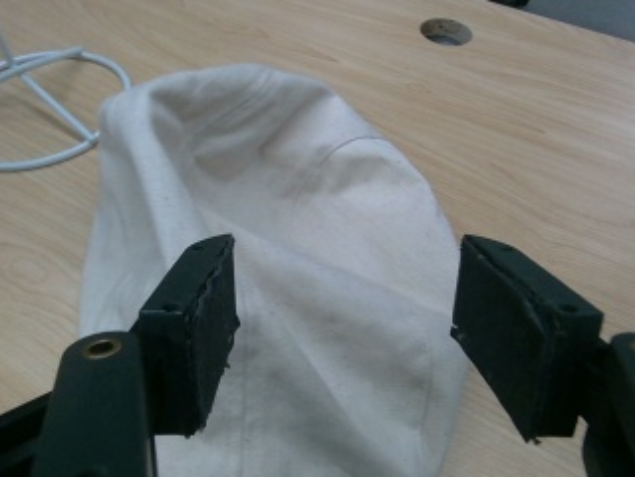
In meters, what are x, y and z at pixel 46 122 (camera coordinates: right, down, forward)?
(-0.198, -0.085, 0.308)

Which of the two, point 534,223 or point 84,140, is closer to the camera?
point 534,223

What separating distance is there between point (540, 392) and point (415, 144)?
0.26m

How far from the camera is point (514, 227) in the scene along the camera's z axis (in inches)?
10.70

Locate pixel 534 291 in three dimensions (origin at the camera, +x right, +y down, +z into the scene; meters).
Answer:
(0.038, 0.009, 0.076)

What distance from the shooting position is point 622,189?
0.30m

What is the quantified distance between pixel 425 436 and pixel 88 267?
0.18 meters

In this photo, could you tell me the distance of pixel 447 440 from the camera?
186 mm

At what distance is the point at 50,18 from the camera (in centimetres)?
38.8

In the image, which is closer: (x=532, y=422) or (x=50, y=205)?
(x=532, y=422)

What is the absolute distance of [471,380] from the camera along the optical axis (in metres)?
0.21

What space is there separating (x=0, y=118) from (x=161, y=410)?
13.11 inches

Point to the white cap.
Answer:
[286, 269]

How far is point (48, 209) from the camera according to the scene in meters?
0.26

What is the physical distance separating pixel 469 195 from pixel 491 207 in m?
0.02

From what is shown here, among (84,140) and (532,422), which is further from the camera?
(84,140)

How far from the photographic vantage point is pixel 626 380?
2.41 inches

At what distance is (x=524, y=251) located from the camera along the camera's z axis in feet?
0.86
